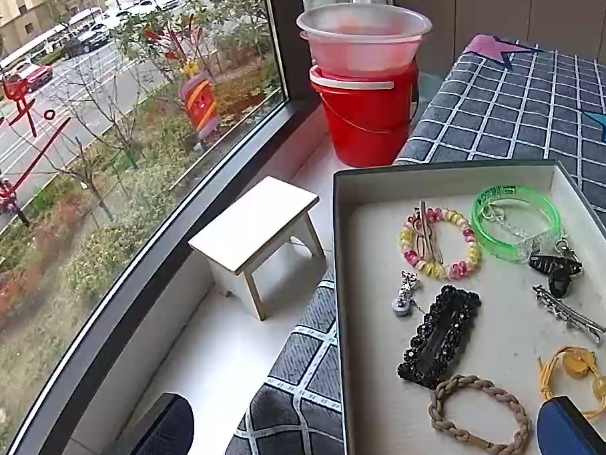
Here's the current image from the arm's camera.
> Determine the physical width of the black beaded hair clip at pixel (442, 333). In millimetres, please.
around 30 millimetres
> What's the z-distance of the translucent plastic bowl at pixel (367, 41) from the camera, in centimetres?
around 94.7 centimetres
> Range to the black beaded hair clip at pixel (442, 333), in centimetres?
around 26.0 centimetres
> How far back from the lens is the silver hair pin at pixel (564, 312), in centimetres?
around 26.4 centimetres
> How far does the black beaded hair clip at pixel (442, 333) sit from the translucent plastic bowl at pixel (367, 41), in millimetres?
around 951 millimetres
